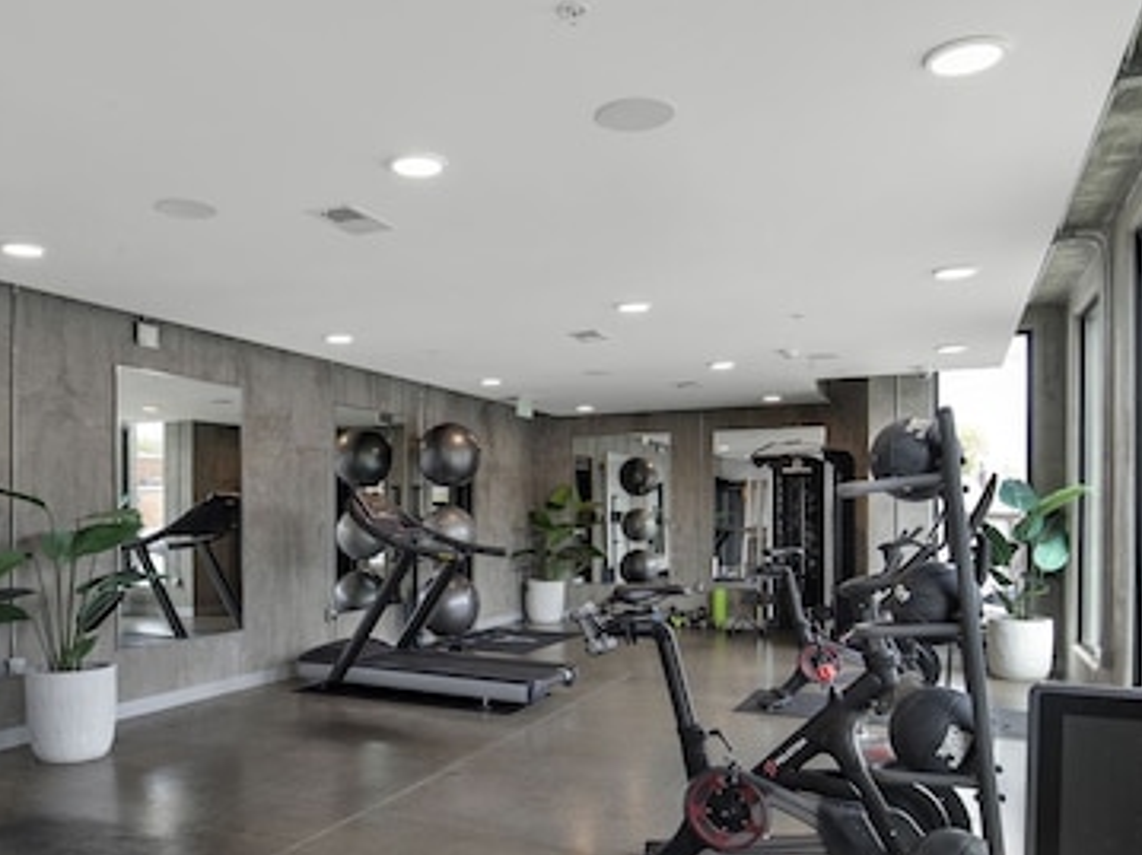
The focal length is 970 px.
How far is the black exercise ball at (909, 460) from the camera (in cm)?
258.6
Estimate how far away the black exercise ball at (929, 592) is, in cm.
262.9
